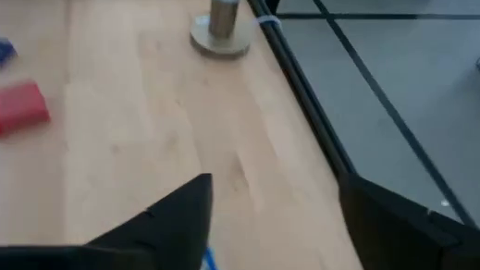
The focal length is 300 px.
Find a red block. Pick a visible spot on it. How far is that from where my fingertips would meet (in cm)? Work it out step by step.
Where the fingertips would meet: pixel (275, 184), depth ≈ 10.9 cm
Red block: pixel (13, 107), depth ≈ 31.1 cm
Ahead = object depth − fingertip depth = 31.1 − 10.9 = 20.2 cm
Right of the fingertips ≈ -25.6 cm
Down from the fingertips ≈ -4.5 cm
Total distance = √(ahead² + right² + down²) = √(20.2² + (-25.6)² + (-4.5)²) = 32.9 cm
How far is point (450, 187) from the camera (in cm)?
150.3
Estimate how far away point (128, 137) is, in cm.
35.1
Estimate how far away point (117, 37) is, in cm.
43.6
